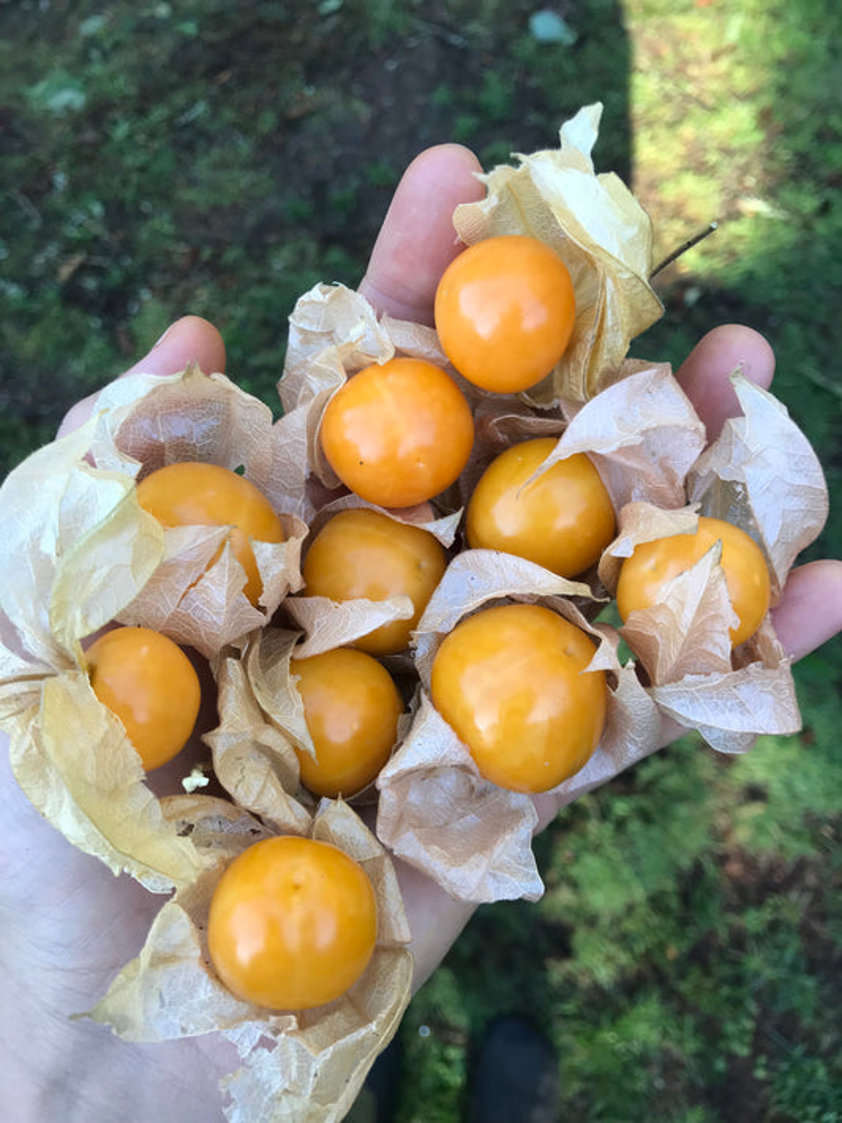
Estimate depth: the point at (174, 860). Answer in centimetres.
It's 18.6 cm away.
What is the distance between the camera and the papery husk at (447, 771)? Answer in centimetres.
Close to 20.7 cm.
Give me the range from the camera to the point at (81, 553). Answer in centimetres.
Its depth is about 18.7 cm.
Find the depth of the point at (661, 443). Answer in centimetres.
Approximately 21.0 cm.
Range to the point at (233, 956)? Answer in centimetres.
The camera is 18.7 cm from the point at (233, 956).
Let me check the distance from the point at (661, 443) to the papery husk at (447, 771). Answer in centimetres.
Around 5.4 cm.
